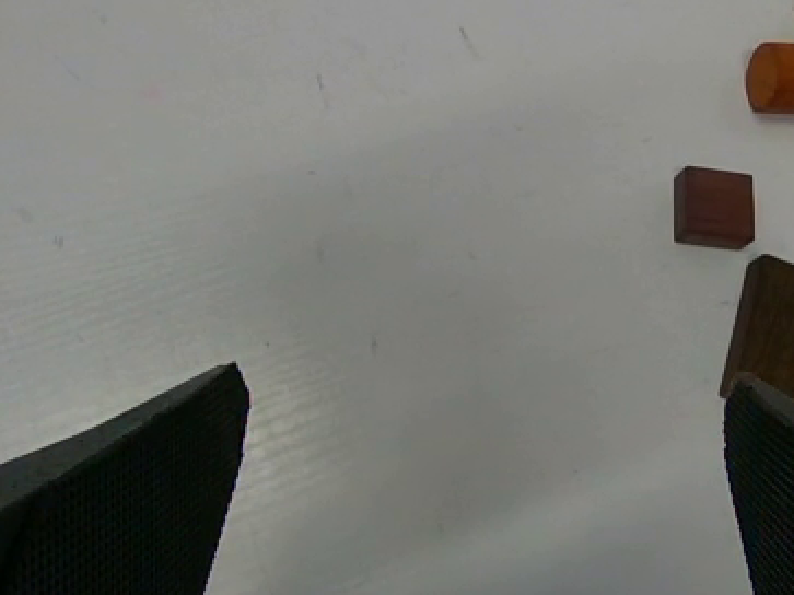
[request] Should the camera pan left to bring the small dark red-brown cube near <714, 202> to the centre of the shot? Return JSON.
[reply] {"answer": "no"}
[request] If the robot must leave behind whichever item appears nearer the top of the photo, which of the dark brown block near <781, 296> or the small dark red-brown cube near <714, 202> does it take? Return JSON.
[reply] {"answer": "the dark brown block"}
